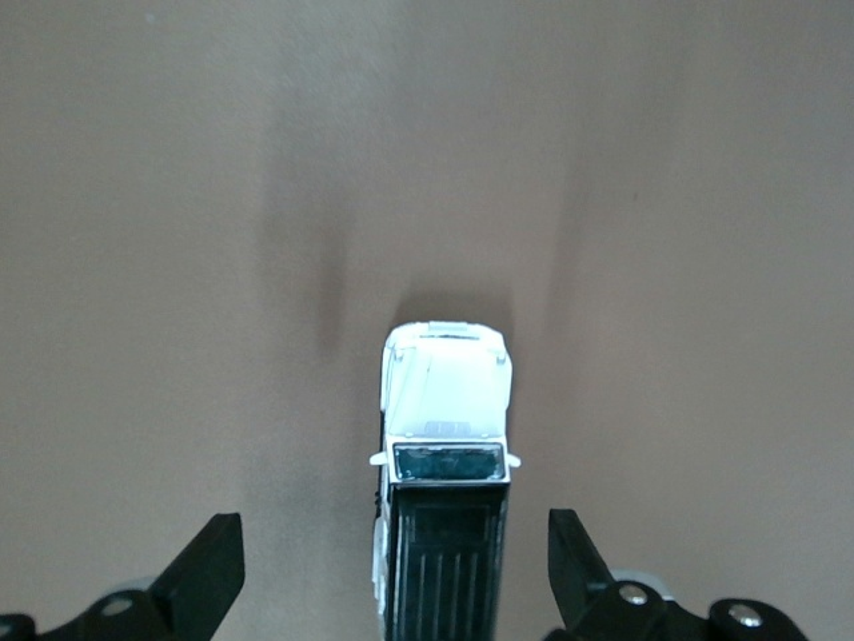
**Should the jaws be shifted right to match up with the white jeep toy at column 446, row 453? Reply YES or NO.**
YES

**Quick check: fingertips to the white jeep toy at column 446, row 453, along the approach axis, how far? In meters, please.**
0.030 m

